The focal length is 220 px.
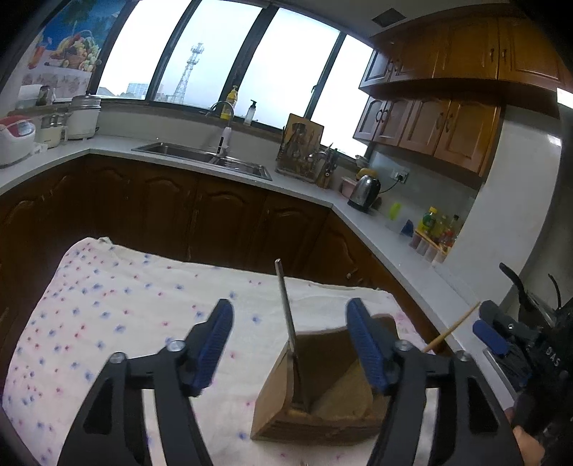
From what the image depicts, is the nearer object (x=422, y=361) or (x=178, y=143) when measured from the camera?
(x=422, y=361)

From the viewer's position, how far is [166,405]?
0.04m

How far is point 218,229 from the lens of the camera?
38.10 inches

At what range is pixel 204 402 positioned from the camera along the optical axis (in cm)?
16.8

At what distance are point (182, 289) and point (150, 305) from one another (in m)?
0.06

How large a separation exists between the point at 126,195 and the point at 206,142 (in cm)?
67.3

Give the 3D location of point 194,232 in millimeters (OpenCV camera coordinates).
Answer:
(-418, -41, 959)

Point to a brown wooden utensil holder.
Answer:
[319,394]

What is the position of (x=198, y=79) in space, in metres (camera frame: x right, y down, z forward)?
(-0.641, -1.190, 1.226)

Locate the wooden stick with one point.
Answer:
[451, 328]

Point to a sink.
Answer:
(204,154)

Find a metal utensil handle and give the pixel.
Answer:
(285,305)

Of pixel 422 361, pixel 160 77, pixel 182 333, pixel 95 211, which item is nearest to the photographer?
pixel 422 361

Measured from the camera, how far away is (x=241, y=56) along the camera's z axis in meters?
1.17

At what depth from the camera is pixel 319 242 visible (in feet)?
3.47

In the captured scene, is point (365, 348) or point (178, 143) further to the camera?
point (178, 143)

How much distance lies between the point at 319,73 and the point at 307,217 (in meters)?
1.14

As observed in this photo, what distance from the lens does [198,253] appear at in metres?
0.99

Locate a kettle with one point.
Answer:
[364,188]

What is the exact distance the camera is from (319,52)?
1.19m

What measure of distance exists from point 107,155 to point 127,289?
93.3cm

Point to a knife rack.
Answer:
[304,151]

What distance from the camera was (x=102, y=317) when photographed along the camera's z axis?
19.2 centimetres
